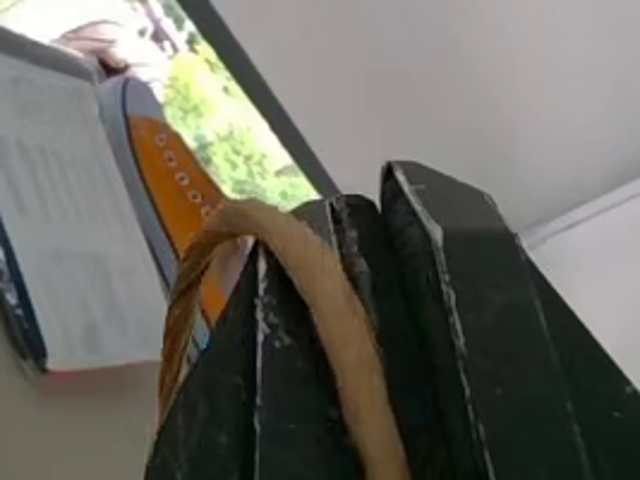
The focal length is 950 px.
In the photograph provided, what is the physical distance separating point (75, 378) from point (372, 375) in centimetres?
50.3

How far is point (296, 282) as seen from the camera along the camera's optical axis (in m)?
0.073

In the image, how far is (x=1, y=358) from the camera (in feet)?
1.556

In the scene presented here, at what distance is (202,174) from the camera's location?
784mm

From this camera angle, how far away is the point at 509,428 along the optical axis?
0.199 ft

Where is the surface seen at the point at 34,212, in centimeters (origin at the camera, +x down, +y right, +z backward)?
(-1.6, -16.4, -53.8)

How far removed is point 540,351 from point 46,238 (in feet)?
1.644

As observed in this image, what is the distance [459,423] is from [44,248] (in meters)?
0.495

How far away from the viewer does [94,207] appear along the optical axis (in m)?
0.607

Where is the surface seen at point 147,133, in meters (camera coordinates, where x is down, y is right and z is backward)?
(-0.089, -0.143, -0.771)

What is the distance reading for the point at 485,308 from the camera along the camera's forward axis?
6.8cm

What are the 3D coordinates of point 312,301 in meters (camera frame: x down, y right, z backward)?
(0.004, -0.001, -0.071)

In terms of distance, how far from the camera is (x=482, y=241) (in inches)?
2.91

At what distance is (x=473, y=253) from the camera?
0.073m

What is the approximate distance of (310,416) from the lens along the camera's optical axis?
0.209 feet
